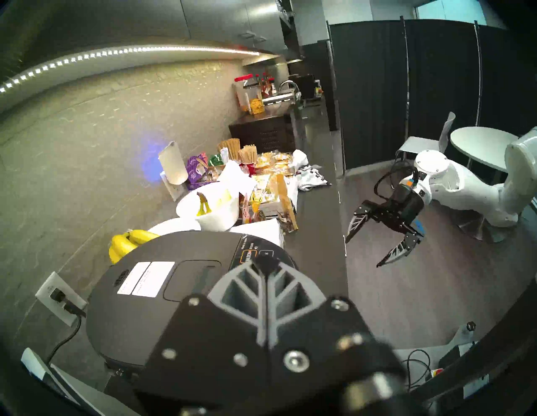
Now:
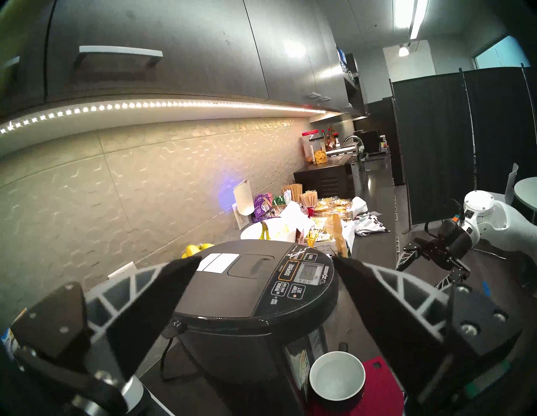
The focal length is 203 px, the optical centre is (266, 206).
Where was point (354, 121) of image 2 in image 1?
[288, 64]
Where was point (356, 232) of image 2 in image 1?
[299, 187]
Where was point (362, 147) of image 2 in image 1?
[299, 94]
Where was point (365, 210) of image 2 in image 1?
[306, 163]
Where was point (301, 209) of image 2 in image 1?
[241, 168]
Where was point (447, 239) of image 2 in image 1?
[400, 204]
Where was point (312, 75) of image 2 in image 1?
[245, 11]
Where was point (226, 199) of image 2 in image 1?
[151, 168]
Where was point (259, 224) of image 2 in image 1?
[196, 196]
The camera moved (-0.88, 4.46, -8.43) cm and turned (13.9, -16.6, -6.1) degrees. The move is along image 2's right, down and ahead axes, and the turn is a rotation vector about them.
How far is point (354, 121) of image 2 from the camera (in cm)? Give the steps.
Match in image 1: (288, 64)
Lens distortion: too large to triangulate
Depth: about 365.2 cm
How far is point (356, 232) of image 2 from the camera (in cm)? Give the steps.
Match in image 1: (299, 187)
Lens distortion: small
With the camera's turn undone = (299, 187) rotated by (-13.9, 16.6, 6.1) degrees = (364, 245)
Shift in y = 245 - 232 = 13 px
Pixels from centre = 245 - 206 = 39 px
Depth = (focal length * move down - pixels from centre * move ahead) / shift = (203 * 4.46 - 39 * (-8.43)) / 13 = (905.38 - (-328.77)) / 13 = 1234.15 / 13 = 94.9 cm
